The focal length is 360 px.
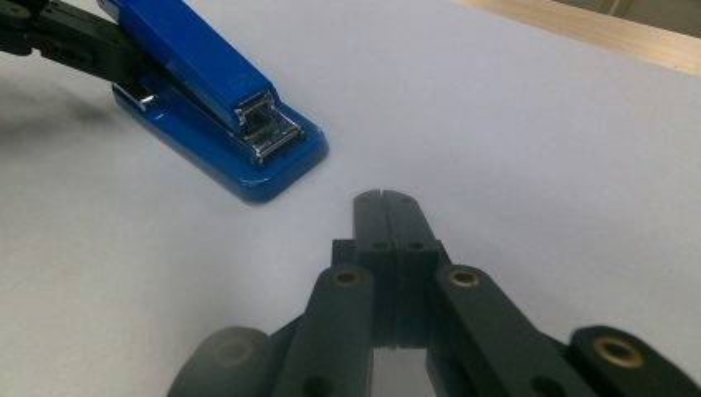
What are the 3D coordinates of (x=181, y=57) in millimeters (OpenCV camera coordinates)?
(-72, -60, 152)

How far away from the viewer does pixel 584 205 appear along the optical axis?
0.499 feet

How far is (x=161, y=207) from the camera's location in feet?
0.517

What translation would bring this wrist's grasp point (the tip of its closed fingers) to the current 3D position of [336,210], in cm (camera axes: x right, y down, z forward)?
(-1.5, -0.1, 4.1)

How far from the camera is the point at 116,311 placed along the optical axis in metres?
0.128

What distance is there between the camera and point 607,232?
144mm

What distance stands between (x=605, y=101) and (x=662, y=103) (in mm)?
28

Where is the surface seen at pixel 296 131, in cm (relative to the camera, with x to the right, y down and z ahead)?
(-2.4, -3.0, 16.2)

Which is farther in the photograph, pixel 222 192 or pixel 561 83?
pixel 561 83

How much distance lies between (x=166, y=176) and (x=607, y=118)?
224mm

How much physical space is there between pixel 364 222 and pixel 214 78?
0.338 ft

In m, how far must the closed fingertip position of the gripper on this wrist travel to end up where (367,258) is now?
0.039

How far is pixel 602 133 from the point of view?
0.179 metres

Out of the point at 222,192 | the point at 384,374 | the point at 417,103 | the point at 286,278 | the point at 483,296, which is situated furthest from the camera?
the point at 417,103

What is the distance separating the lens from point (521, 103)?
19.5cm

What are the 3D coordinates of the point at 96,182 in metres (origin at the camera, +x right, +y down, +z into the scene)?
(-0.119, -0.007, 0.168)

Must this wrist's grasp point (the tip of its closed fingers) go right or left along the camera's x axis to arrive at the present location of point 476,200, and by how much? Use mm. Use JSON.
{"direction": "right", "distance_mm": 46}

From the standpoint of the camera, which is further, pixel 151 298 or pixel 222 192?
pixel 222 192

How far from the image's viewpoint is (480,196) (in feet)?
0.515

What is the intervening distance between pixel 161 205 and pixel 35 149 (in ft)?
0.284

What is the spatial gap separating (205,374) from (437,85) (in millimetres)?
195

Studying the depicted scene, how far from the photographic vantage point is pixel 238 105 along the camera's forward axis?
147 millimetres

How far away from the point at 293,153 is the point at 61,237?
0.337 feet

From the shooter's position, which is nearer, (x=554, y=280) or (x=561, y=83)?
(x=554, y=280)

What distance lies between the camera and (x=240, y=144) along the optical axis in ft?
0.511

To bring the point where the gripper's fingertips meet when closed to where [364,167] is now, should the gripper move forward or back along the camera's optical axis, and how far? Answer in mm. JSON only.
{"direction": "forward", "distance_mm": 57}

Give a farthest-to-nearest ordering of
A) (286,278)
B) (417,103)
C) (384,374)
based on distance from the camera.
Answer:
(417,103), (286,278), (384,374)
